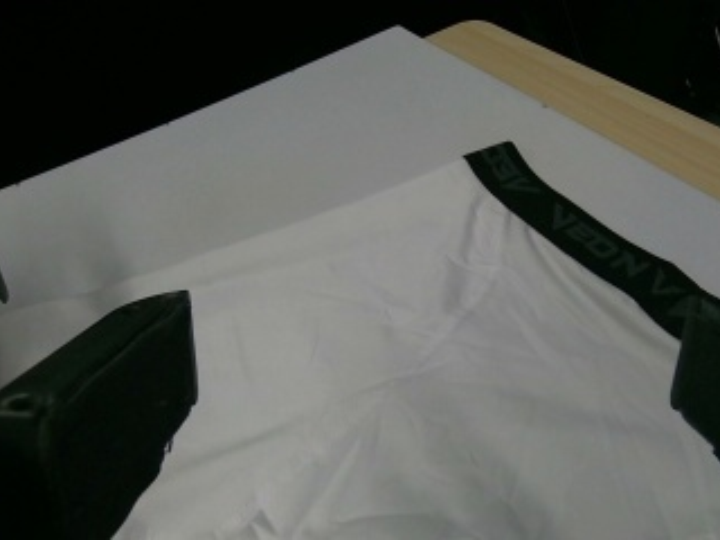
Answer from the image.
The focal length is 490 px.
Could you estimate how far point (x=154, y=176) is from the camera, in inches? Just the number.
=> 15.3
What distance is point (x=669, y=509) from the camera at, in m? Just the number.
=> 0.184
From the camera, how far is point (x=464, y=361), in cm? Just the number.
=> 24.1
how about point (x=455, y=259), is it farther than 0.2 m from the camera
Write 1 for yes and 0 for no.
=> 1
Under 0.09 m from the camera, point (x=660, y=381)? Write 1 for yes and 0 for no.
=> 0
